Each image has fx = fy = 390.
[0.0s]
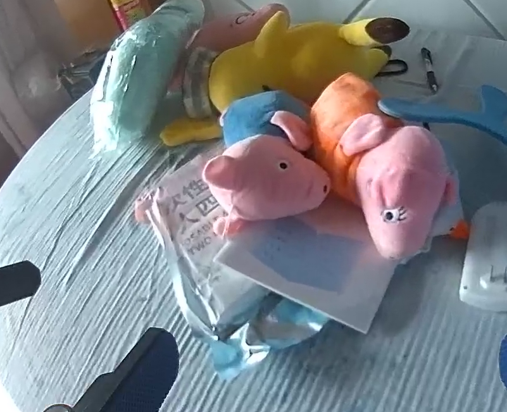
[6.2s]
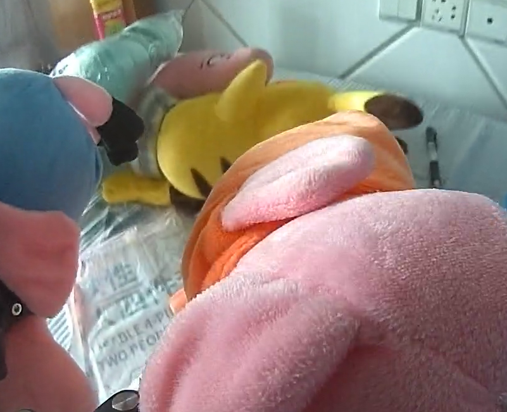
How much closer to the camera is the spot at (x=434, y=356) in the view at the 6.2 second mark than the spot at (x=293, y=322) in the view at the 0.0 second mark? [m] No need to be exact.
0.29

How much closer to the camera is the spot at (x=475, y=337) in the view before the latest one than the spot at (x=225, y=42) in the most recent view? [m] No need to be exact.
0.72

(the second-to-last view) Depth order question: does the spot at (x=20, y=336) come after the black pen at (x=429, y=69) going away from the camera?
nope

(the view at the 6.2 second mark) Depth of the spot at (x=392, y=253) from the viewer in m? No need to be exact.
0.08

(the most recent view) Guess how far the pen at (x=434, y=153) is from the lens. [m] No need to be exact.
0.58

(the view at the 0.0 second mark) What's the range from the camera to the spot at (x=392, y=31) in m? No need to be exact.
0.39

